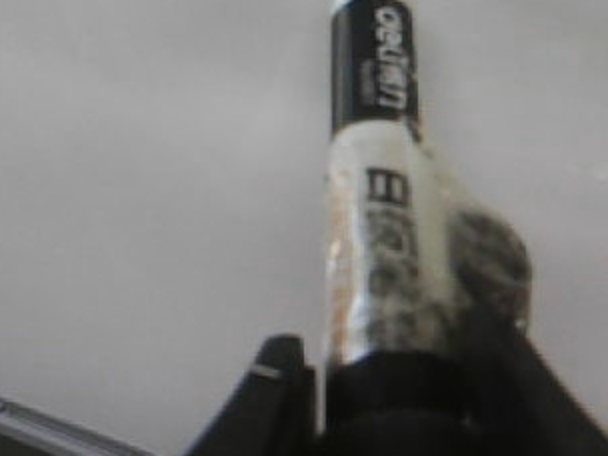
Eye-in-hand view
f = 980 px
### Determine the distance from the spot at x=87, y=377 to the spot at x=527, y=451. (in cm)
Roughly 26.2 cm in a straight line.

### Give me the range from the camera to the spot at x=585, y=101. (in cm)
Its depth is about 20.2 cm.

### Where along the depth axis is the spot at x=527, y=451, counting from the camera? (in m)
Its depth is about 0.086 m.

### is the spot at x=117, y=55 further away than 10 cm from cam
Yes.

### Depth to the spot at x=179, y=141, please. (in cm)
Close to 24.7 cm.

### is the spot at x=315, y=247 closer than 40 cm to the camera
Yes.

